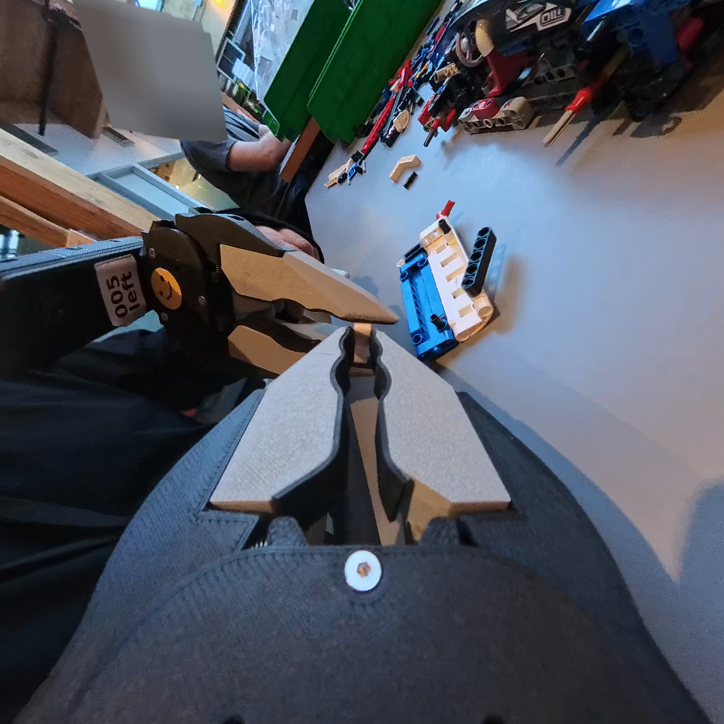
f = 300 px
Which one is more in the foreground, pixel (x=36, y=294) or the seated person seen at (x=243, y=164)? Of pixel (x=36, y=294) and the seated person seen at (x=243, y=164), the shallower in depth is pixel (x=36, y=294).
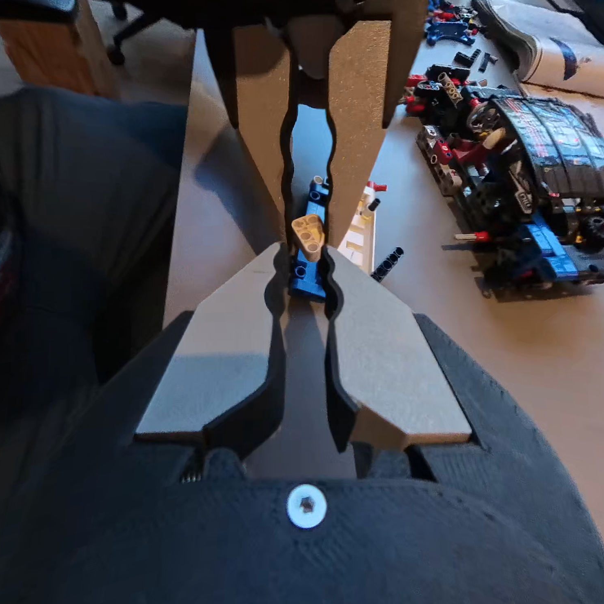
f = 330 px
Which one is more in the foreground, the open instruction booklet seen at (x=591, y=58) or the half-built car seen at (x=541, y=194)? Of the open instruction booklet seen at (x=591, y=58) and the half-built car seen at (x=541, y=194), the shallower in depth is the half-built car.
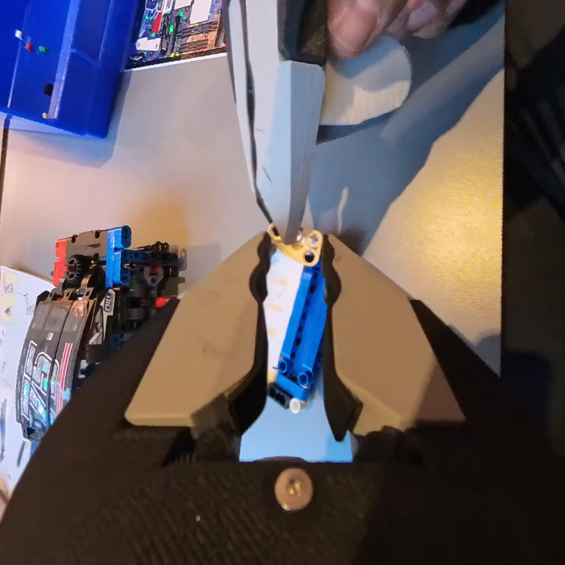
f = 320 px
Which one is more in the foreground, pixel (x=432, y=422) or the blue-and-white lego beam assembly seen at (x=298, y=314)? Of pixel (x=432, y=422) and the blue-and-white lego beam assembly seen at (x=298, y=314), the shallower in depth is pixel (x=432, y=422).
